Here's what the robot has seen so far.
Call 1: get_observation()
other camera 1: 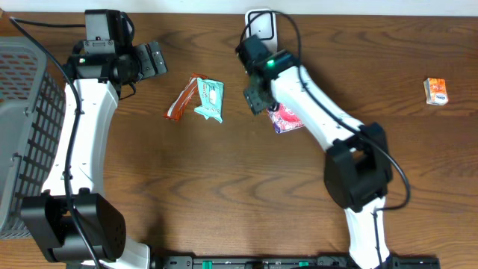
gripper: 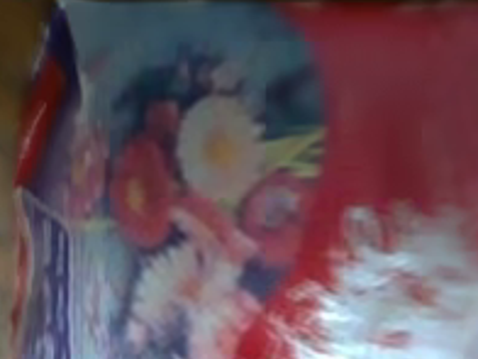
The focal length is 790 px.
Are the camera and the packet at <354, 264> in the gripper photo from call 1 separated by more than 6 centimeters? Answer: yep
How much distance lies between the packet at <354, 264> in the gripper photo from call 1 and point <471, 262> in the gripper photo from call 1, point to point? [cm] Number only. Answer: 2.0
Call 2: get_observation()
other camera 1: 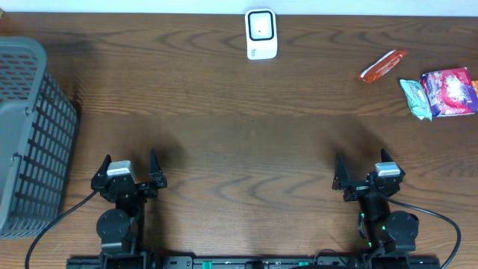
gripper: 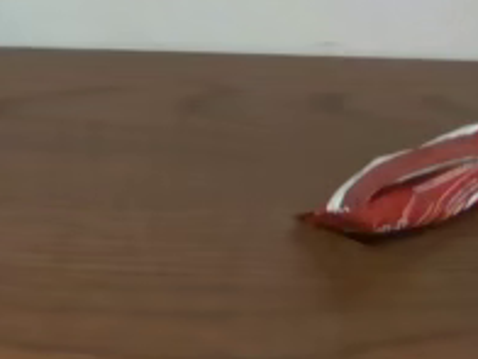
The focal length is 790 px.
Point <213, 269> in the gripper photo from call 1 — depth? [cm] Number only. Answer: 12.3
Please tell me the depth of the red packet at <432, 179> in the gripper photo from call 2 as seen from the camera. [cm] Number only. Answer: 42.9
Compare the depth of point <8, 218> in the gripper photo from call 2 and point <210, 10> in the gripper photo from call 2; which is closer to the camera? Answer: point <8, 218> in the gripper photo from call 2
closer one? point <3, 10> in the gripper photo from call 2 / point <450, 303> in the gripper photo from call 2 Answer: point <450, 303> in the gripper photo from call 2
